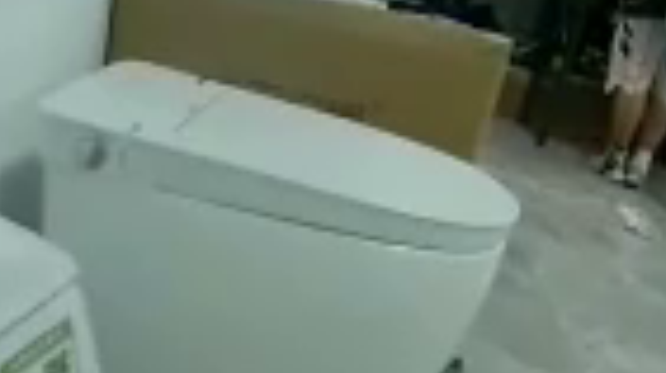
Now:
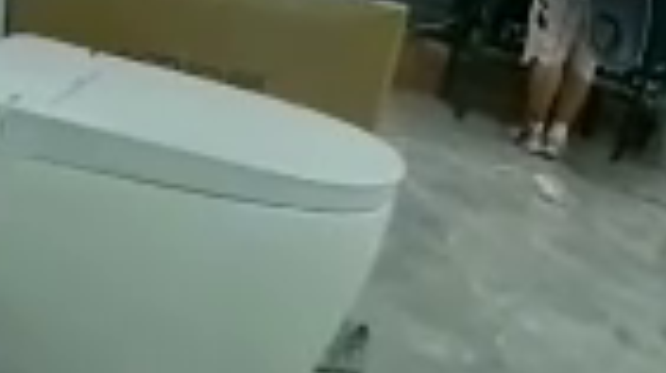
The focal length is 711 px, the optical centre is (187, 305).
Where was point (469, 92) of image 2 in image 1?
[551, 119]
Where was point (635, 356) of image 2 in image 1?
out of view
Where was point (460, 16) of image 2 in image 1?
[541, 42]
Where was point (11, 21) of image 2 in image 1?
[115, 46]
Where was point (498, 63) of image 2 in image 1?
[581, 91]
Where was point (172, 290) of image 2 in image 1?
[283, 323]
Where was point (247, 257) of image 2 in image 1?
[361, 293]
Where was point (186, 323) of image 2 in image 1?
[294, 356]
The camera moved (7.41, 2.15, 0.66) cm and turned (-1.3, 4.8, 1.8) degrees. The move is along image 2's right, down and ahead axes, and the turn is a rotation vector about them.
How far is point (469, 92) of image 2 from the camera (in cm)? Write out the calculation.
Same point in image 1: (551, 119)
Lens distortion: too large to triangulate
Depth by eye ~ 395.4 cm
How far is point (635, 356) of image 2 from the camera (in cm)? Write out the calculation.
Same point in image 1: out of view, so can't triangulate
Depth by eye ~ 169.9 cm
